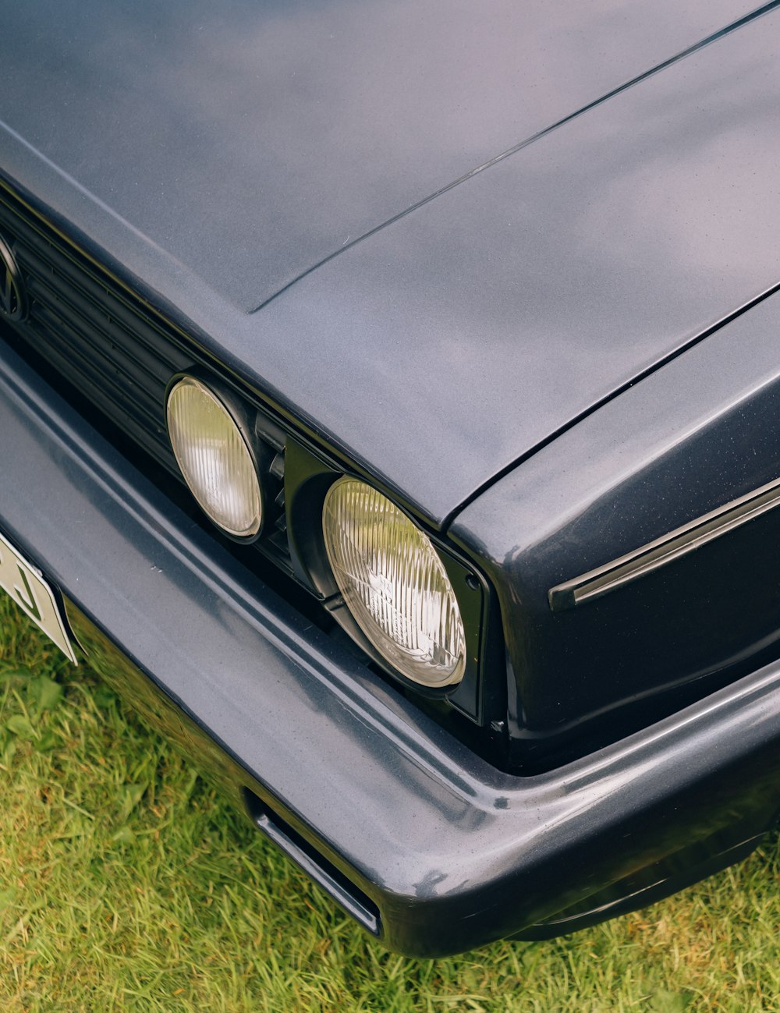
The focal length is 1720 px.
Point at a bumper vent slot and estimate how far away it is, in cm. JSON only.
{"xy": [313, 863], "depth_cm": 130.0}
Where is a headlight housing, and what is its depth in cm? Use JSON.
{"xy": [393, 585], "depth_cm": 124.9}
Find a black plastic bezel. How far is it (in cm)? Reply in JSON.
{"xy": [323, 582], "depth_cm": 131.2}
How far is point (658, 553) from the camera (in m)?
1.18
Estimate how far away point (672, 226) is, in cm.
127.6
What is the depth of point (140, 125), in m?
1.38
